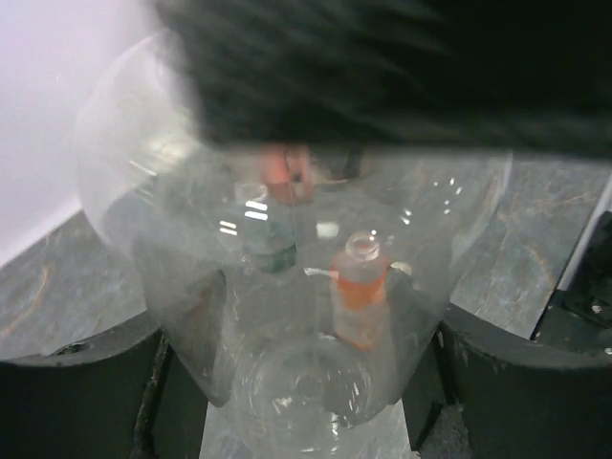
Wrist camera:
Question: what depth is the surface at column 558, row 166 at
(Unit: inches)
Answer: 25.6 in.

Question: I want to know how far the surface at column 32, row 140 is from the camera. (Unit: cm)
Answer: Roughly 58.4 cm from the viewpoint.

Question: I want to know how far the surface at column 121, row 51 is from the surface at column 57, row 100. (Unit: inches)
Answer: Somewhere around 5.3 in.

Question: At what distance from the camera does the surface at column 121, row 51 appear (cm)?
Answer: The depth is 62.8 cm.

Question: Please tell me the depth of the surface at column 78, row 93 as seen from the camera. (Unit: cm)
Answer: Around 60.5 cm.

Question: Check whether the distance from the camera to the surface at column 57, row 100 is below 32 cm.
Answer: No.

